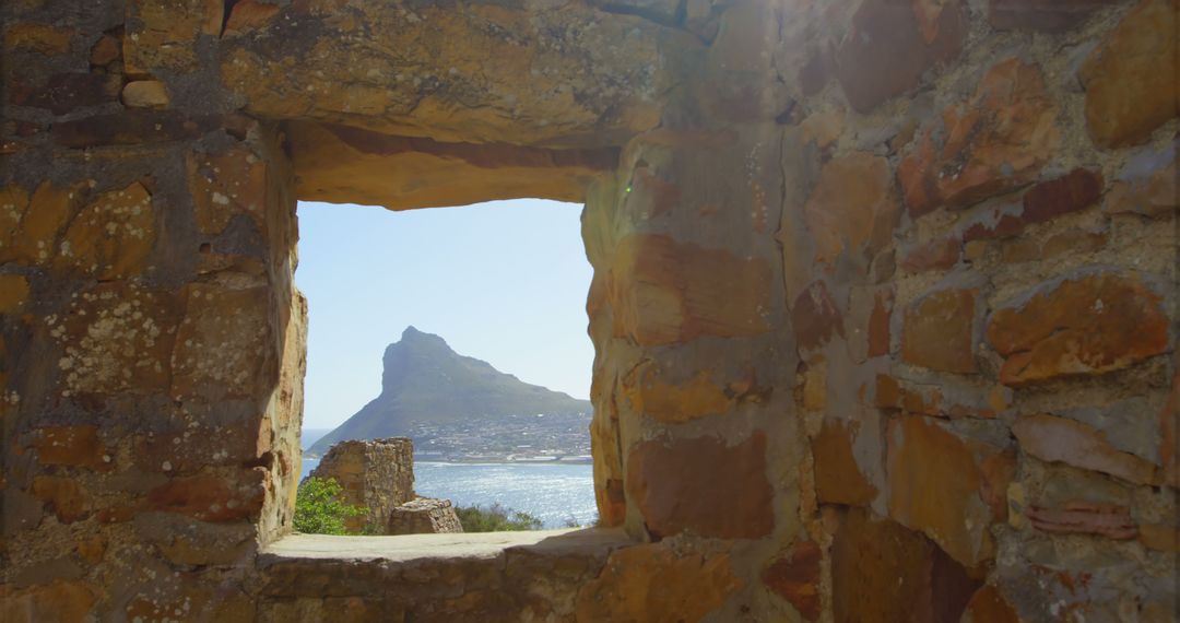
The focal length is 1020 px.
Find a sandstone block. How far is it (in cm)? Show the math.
Location: (443, 168)
Edge pixels: (223, 168), (673, 187)
Size in the image = sqrt((673 - 223)^2 + (187 - 168)^2) = 450 px
Physical size ≈ 113.7 cm
Distance = focal length * physical size / size in the image = 1020 * 113.7 / 450 = 257.7 cm
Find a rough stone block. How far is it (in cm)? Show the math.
Location: (984, 142)
Edge pixels: (908, 206), (1046, 90)
Size in the image = sqrt((1046 - 908)^2 + (206 - 90)^2) = 180 px
Physical size ≈ 36.5 cm
Distance = focal length * physical size / size in the image = 1020 * 36.5 / 180 = 206.8 cm
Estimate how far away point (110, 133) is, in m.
2.299
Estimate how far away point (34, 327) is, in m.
2.234
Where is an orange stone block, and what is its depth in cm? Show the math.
Location: (1080, 329)
Edge pixels: (992, 345), (1165, 313)
Size in the image = sqrt((1165 - 992)^2 + (345 - 313)^2) = 176 px
Physical size ≈ 32.8 cm
Distance = focal length * physical size / size in the image = 1020 * 32.8 / 176 = 190.1 cm
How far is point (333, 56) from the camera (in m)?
2.350
